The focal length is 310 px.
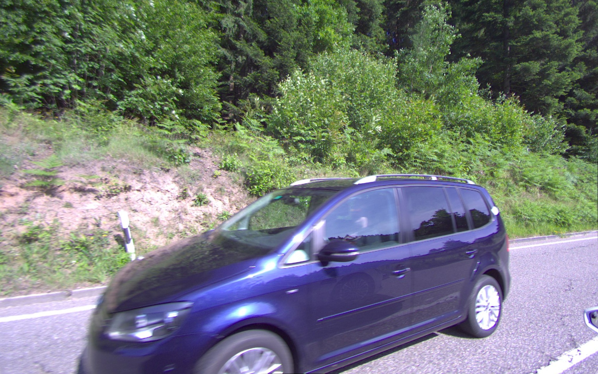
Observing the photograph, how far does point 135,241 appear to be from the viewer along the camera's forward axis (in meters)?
5.16

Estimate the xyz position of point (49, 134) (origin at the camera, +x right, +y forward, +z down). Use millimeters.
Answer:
(-5148, 6272, -1071)

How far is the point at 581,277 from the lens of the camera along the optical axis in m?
5.51

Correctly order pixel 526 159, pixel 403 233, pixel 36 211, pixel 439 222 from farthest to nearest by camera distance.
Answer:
pixel 526 159, pixel 36 211, pixel 439 222, pixel 403 233

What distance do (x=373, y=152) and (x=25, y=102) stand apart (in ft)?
33.2

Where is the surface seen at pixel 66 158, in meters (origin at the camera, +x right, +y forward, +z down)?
(-4.40, 5.74, -0.55)

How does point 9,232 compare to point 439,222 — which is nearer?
point 439,222

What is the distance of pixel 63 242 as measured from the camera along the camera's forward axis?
4.82 meters

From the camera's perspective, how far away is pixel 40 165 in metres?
5.36

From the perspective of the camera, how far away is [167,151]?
6.88 m

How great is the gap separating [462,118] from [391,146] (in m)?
10.3

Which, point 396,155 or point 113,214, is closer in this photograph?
point 113,214

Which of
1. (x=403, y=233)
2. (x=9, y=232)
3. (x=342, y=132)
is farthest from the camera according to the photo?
(x=342, y=132)

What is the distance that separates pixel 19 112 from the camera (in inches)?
271

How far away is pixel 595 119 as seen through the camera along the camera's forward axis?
21494mm

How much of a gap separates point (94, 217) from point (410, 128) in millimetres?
9220

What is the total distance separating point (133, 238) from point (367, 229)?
3991 mm

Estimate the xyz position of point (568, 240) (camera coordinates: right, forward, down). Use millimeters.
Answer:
(8586, 9859, 1573)

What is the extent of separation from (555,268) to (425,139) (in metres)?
6.05

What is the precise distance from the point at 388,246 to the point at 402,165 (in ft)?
29.3

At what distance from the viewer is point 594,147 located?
68.5 feet

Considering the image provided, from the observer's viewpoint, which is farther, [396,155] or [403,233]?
[396,155]

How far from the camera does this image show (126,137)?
270 inches
